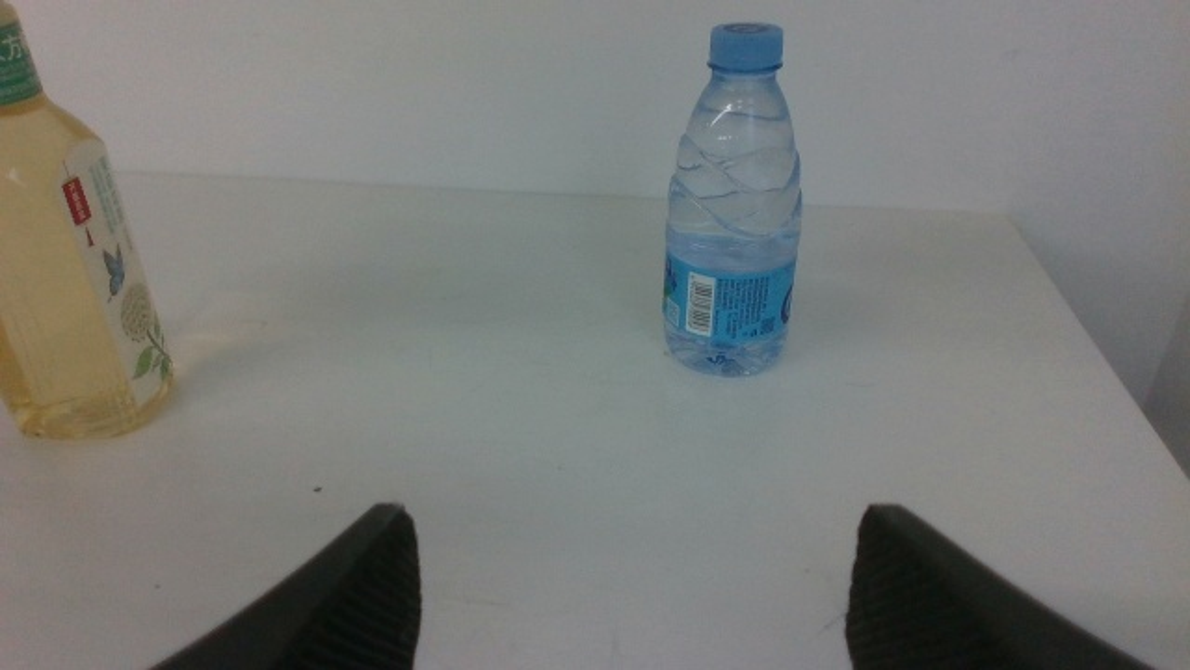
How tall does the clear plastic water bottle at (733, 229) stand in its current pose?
16.3 centimetres
